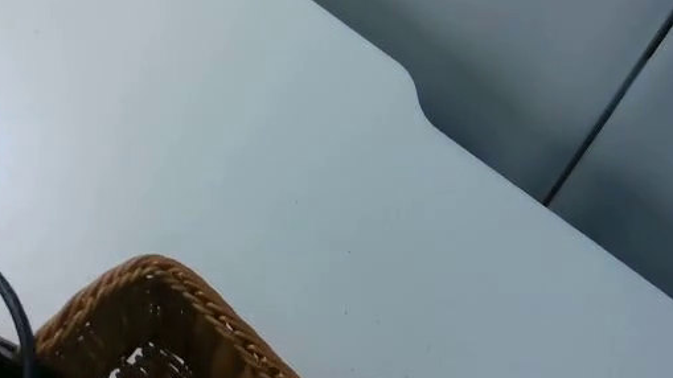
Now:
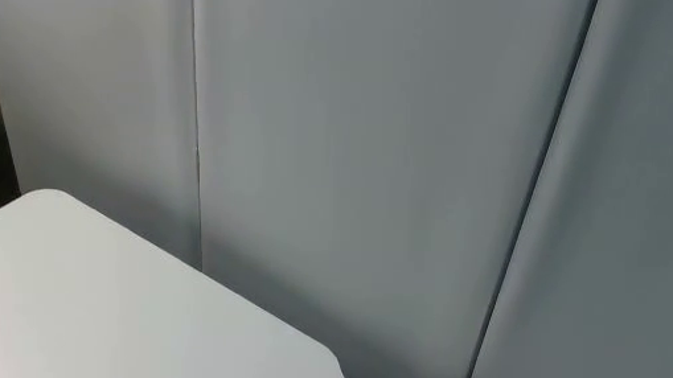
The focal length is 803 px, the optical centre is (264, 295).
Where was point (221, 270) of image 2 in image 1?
out of view
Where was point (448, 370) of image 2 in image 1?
[572, 109]
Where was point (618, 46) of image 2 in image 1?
out of view
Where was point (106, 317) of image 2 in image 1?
[101, 6]
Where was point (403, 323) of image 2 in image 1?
[519, 37]
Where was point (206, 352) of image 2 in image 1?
[237, 65]
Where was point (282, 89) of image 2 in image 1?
out of view
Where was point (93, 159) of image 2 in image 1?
out of view
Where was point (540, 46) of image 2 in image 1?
out of view
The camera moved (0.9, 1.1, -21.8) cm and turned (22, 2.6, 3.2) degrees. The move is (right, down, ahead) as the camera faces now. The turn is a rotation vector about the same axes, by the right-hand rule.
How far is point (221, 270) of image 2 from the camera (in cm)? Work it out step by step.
In image 1: out of view, so can't triangulate
Depth ~ 105.9 cm
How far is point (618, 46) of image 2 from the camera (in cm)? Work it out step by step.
In image 1: out of view, so can't triangulate
Depth ~ 55.6 cm
